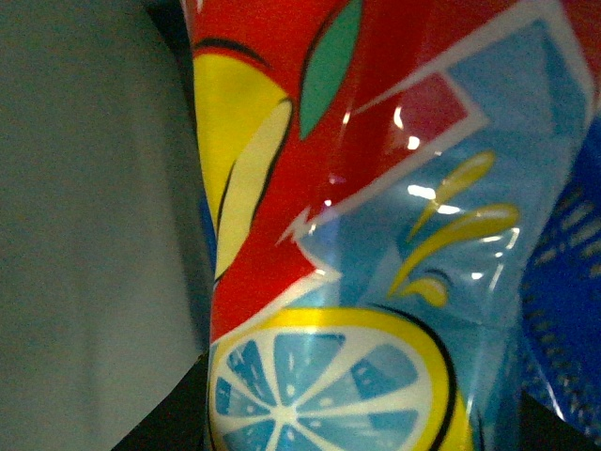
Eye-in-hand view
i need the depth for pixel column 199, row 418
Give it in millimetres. Its depth is about 63 millimetres.
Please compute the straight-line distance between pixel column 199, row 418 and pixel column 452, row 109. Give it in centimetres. roughly 6.7 centimetres
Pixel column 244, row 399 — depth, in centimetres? Maybe 6.5 centimetres.
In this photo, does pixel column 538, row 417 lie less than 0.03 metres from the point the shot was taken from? nope
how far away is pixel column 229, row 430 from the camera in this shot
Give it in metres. The camera is 0.064 metres from pixel column 229, row 430.
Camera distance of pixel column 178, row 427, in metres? 0.061 metres, roughly.
